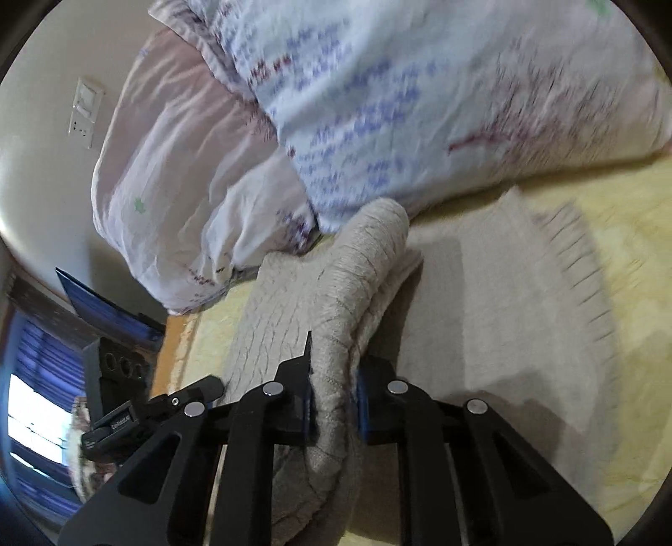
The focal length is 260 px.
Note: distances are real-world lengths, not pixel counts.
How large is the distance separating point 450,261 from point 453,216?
0.04 m

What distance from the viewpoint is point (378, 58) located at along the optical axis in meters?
0.11

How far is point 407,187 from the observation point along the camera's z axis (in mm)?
175

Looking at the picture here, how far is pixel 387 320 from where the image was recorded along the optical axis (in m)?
0.17

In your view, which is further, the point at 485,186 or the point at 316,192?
the point at 316,192

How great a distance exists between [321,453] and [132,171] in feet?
1.20

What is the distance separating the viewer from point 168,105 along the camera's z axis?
0.19 metres

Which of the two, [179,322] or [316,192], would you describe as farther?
[179,322]

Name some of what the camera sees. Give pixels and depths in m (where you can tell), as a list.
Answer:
- sheet (608, 378)
- knit garment (360, 269): 0.112 m

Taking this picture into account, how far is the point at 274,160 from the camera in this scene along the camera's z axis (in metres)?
0.25

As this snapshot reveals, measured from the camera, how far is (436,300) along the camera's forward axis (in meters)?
0.15

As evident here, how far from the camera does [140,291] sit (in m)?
0.81

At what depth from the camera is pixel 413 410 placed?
6.5 centimetres

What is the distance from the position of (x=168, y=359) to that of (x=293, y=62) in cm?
63.0

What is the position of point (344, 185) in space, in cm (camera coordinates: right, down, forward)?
(0.7, -6.9, 19.8)

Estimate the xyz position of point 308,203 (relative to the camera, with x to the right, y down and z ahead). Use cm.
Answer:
(-2.9, -7.5, 27.1)

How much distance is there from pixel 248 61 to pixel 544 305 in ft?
0.90
